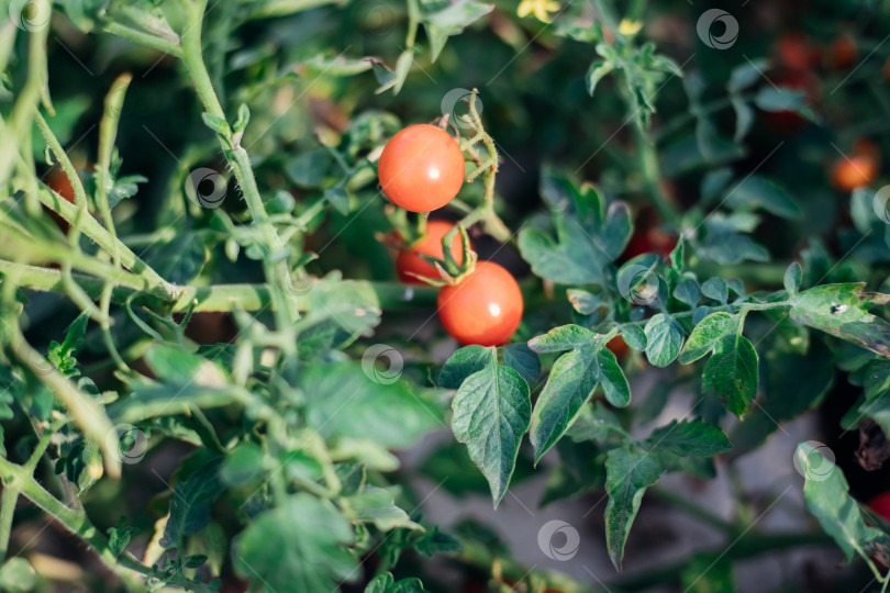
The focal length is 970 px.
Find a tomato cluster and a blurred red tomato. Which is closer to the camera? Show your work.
Tomato cluster: at (433, 188), depth ≈ 32.4 cm
Blurred red tomato: at (856, 167), depth ≈ 48.5 cm
Depths: 32.4 < 48.5
Answer: tomato cluster
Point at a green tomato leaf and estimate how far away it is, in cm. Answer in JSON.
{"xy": [492, 422], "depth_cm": 30.6}
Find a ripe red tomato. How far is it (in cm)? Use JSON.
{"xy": [421, 168], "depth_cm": 31.9}
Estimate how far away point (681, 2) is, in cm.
53.5
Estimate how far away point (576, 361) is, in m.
0.312
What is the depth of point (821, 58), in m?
0.531
